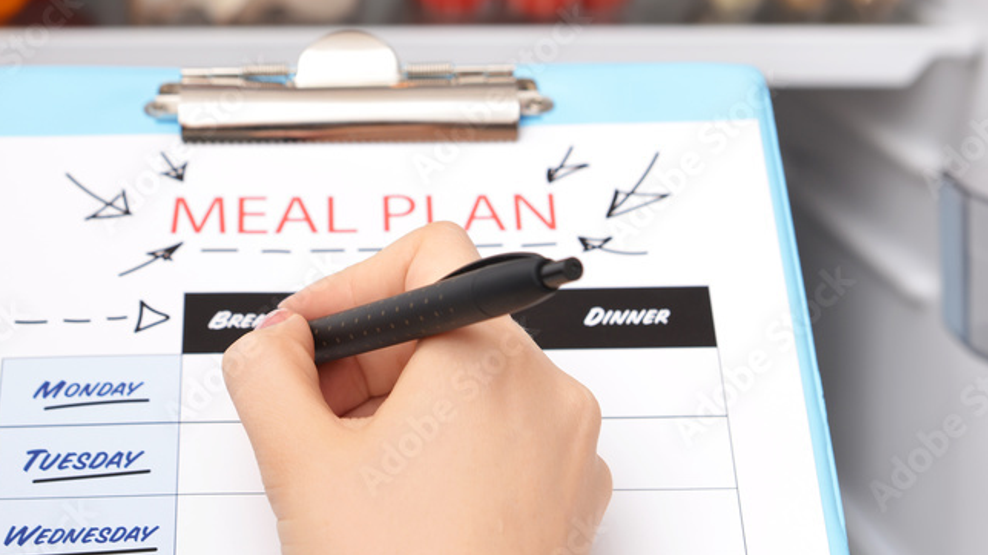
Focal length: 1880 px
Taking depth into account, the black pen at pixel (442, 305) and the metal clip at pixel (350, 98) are 0.098 m apart.
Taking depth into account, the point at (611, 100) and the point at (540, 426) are 0.116 m apart.
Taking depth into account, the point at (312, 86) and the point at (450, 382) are 0.113 m apart.
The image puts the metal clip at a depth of 0.551 m.
